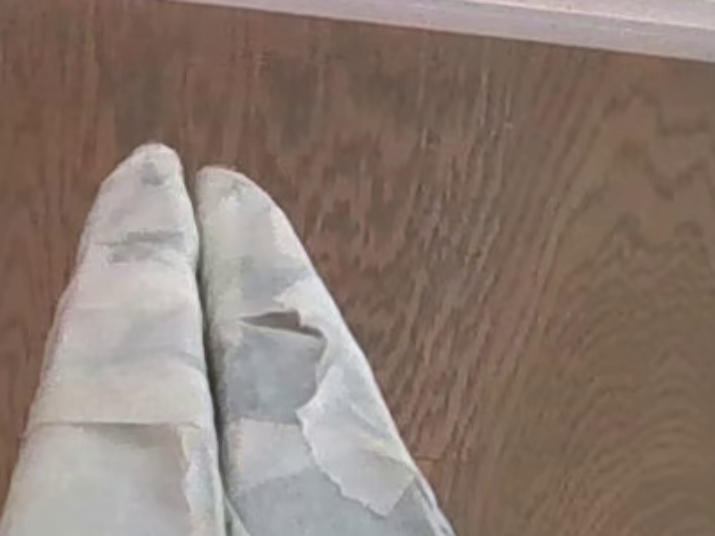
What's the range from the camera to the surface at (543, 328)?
Approx. 662 mm.
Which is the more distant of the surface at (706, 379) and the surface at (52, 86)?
The surface at (706, 379).
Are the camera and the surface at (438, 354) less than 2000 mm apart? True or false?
True.
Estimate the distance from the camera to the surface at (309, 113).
Approx. 623 mm.
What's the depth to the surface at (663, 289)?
Approx. 681 mm.
